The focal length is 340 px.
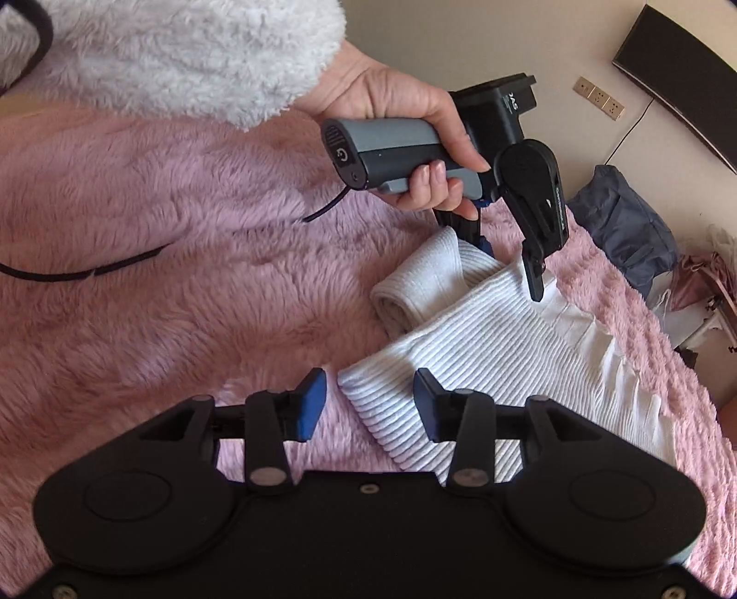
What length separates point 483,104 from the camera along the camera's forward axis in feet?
0.677

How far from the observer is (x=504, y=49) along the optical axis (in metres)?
1.351

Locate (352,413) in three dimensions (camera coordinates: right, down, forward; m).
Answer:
(-0.009, 0.059, 0.166)

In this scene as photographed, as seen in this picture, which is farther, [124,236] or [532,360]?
[532,360]

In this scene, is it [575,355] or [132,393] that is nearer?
[132,393]

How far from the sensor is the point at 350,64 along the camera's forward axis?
0.545ft

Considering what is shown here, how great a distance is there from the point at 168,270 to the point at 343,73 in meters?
0.151

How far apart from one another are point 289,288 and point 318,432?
0.088m

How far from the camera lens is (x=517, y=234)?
41.3 centimetres

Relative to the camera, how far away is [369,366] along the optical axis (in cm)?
16.6

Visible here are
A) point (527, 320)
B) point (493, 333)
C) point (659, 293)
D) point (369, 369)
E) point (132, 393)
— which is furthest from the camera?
point (659, 293)

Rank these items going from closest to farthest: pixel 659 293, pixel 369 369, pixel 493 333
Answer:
1. pixel 369 369
2. pixel 493 333
3. pixel 659 293

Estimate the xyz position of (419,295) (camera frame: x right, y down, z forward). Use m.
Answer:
(0.034, -0.001, 0.229)

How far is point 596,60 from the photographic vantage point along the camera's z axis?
3.498 ft

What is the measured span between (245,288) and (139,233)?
0.259ft

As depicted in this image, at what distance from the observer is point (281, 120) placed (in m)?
0.350

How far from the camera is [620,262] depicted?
3.574ft

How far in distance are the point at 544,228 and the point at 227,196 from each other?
246mm

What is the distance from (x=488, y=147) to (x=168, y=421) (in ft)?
0.835

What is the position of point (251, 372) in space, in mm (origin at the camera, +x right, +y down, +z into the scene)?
(-57, 37, 157)

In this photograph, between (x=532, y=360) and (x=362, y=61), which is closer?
(x=362, y=61)

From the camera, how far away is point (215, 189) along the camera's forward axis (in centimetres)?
22.8
